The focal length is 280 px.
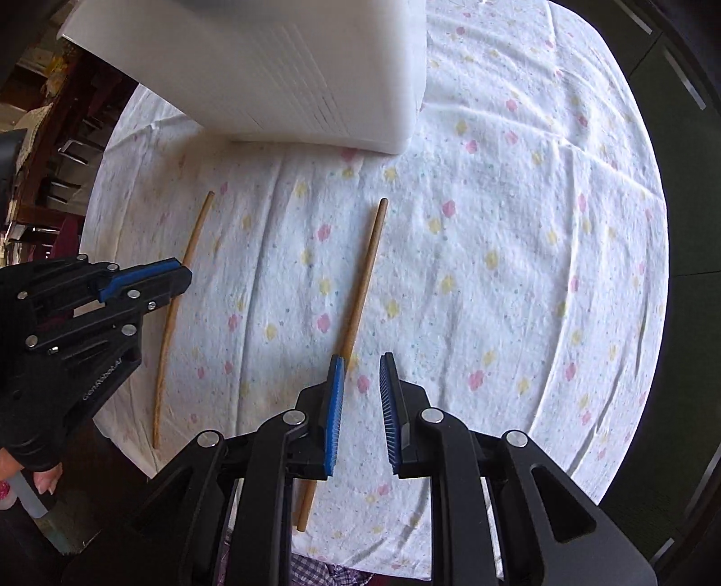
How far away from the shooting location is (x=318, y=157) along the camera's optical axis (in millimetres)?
149

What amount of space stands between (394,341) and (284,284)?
6.8 cm

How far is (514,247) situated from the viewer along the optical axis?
12.8 cm

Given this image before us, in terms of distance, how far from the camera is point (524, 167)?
0.125 m

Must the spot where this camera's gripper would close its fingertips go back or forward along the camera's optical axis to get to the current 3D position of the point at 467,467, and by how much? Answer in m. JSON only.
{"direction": "back", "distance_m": 0.073}

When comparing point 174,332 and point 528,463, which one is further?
point 174,332

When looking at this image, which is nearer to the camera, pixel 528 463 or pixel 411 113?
pixel 528 463

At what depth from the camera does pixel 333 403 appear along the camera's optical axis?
9.1cm

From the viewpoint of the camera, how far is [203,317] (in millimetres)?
165

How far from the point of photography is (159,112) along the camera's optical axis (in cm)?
18.7

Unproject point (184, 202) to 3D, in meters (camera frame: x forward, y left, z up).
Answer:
(0.171, 0.131, 0.072)

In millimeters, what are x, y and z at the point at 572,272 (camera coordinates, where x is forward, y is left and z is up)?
(121, -120, 14)

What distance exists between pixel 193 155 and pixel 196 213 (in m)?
0.055

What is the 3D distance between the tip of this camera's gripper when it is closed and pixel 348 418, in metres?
0.036

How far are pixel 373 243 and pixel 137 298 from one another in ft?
0.412

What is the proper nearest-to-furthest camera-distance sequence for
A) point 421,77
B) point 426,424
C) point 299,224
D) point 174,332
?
point 426,424
point 421,77
point 299,224
point 174,332

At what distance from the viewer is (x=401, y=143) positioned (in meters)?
0.128

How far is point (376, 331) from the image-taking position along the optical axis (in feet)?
0.469

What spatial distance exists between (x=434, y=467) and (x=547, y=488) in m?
0.034

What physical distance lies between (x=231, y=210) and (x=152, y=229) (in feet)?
0.297

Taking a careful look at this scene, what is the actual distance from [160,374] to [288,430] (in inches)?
6.79

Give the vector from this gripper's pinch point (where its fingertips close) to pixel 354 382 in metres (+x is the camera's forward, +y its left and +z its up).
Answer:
(0.016, 0.003, -0.010)

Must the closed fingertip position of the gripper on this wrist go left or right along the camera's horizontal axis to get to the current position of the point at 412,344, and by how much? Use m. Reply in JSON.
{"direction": "right", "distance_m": 0.027}

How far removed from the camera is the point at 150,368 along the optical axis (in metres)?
0.178

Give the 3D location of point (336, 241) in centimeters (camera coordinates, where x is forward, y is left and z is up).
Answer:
(14.7, 1.2, 3.0)

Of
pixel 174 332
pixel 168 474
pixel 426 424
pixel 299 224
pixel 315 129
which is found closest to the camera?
pixel 168 474

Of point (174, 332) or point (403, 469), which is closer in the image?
point (403, 469)
